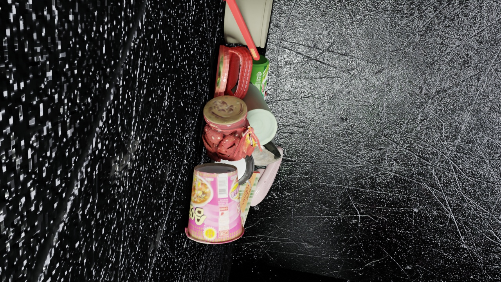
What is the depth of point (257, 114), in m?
0.722
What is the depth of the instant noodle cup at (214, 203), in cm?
58.4
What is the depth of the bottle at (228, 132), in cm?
60.1
